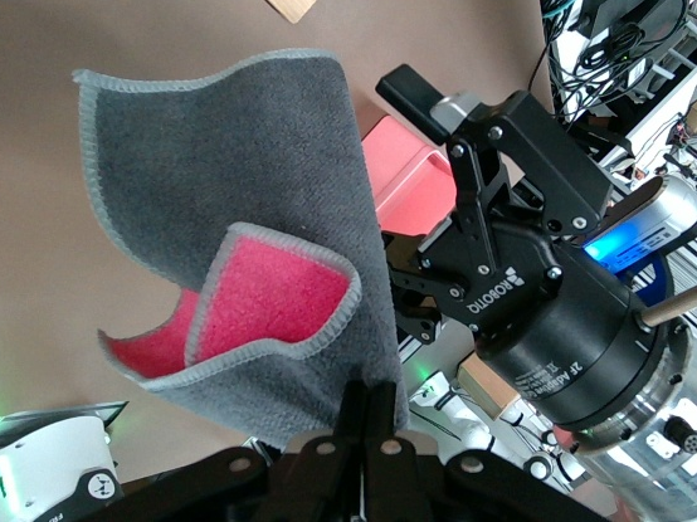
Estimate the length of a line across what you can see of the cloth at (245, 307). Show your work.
Physical size: about 12.9 cm
Opposite edges: (221, 72), (259, 438)
Size in pixels = sqrt((259 - 221)^2 + (438 - 72)^2) = 368 px
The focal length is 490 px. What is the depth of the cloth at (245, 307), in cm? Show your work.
Depth = focal length * physical size / size in pixels = 490 * 12.9 / 368 = 17.2 cm
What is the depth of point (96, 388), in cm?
71.5
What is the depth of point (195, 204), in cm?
17.5
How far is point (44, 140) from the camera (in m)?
0.415
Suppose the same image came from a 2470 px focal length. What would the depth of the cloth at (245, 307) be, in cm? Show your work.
Depth = focal length * physical size / size in pixels = 2470 * 12.9 / 368 = 86.6 cm
